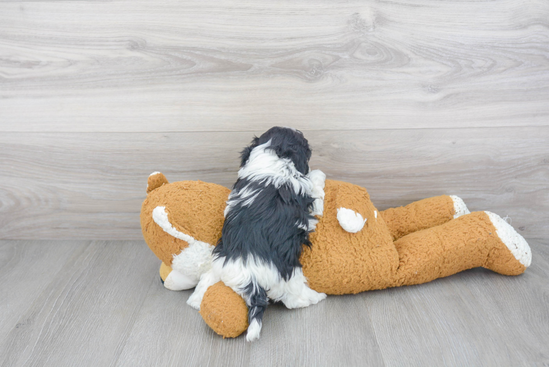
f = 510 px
The black and white puppy at 268,226 width?
=> That'd be about 11.9 cm.
What distance is the black and white puppy at 268,226 from the camera at?
=> That's 70.1 cm.
Size comparison between the stuffed teddy bear at 334,239 and the black and white puppy at 268,226, please. Which is bigger?
=> The stuffed teddy bear is bigger.
